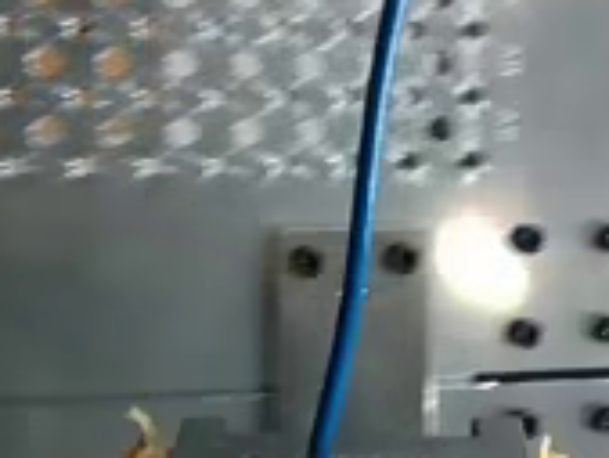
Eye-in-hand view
Is the spot at pixel [207, 340] less than 20 in from the camera? Write 1 for yes and 0 for no. Answer: 1
What's the depth of the spot at pixel [603, 146] in this frame? Answer: 13.9 in
I need to know if the spot at pixel [189, 326] is closer than 9 in to the camera. Write 1 for yes and 0 for no. Answer: 0
How far away does the spot at pixel [41, 416] sit from the point where this was shot? Answer: 13.0 in
Depth to the spot at pixel [459, 427], please. Answer: 13.7 in
How much distance separates the camera from the spot at pixel [45, 279]? Answer: 13.0 in
